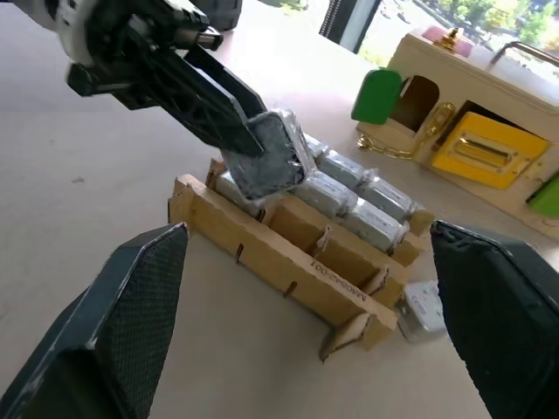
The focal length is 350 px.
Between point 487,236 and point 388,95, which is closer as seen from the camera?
point 487,236

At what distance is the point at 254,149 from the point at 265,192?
0.028 metres

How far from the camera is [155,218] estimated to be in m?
0.271

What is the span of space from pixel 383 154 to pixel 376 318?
258mm

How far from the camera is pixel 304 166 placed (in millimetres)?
191

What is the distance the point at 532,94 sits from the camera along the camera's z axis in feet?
1.130

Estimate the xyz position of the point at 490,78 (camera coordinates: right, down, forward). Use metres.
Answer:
(0.221, -0.134, 0.353)

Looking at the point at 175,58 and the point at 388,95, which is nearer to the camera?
the point at 175,58

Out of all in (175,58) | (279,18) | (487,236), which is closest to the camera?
(487,236)

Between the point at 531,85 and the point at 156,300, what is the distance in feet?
1.443

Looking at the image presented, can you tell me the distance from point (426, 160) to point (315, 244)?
24.0 cm

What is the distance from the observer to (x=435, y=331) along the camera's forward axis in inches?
9.86

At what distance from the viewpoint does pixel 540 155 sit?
36.5 cm

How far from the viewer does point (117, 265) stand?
0.225ft

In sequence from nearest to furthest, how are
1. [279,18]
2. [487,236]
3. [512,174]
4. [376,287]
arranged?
[487,236], [376,287], [512,174], [279,18]

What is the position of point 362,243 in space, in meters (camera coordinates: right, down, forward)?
(0.067, 0.027, 0.268)

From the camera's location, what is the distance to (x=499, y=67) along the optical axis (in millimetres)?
380

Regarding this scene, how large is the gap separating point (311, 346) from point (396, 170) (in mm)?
257

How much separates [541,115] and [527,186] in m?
0.082

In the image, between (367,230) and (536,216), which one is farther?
(536,216)

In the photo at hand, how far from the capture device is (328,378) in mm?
223

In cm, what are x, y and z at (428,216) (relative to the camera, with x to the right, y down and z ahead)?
(13.1, 0.6, 29.5)

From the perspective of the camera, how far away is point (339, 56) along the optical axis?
0.619 meters
